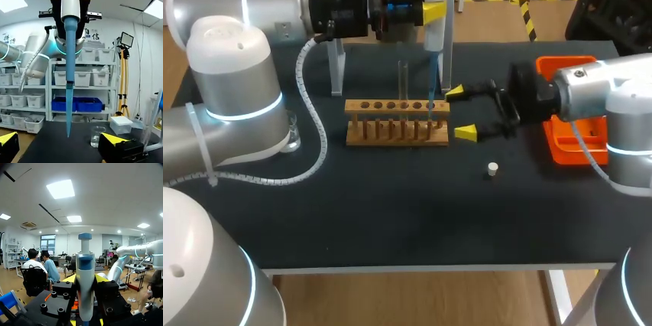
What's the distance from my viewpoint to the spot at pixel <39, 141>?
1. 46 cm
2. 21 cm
1
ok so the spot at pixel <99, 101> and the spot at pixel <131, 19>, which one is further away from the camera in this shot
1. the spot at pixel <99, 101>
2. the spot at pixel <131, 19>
2
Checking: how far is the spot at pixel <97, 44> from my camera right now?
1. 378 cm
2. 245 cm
2
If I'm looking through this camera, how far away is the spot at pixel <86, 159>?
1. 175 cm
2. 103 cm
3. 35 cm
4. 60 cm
3
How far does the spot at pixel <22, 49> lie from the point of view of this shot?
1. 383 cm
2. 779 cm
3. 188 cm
3
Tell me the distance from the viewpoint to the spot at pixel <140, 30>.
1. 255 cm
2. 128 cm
1
